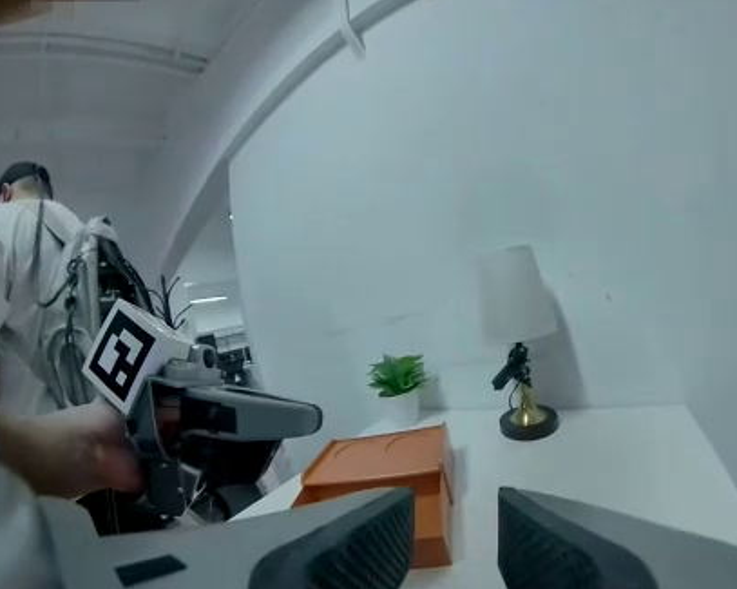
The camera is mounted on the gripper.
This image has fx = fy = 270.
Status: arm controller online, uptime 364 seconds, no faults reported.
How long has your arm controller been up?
My arm controller has been up for 364 seconds.
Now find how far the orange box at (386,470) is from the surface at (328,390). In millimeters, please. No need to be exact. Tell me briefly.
751 mm or so.
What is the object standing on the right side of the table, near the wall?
A table lamp
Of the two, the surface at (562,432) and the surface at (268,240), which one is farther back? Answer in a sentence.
I'd go with the surface at (268,240).
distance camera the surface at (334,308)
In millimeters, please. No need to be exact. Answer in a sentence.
The depth is 1030 mm.
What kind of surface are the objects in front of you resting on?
A white tabletop
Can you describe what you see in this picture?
I see a white table against a white wall with an orange box, a small green potted plant and a lamp with a white shade on it, while a hand holds a gripper device with a black-and-white marker on the left and a person in a dark cap stands behind it.
